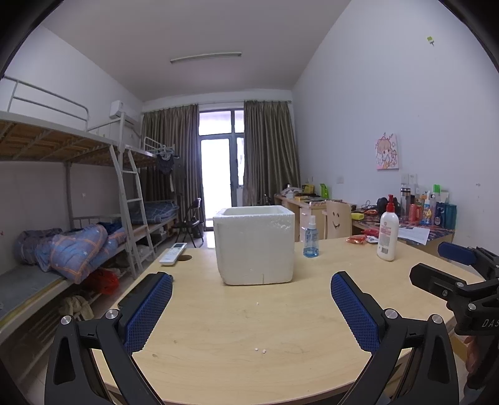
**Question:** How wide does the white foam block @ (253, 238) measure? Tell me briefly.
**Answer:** 6.6 inches

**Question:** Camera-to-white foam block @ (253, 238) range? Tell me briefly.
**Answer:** Maybe 15.8 inches.

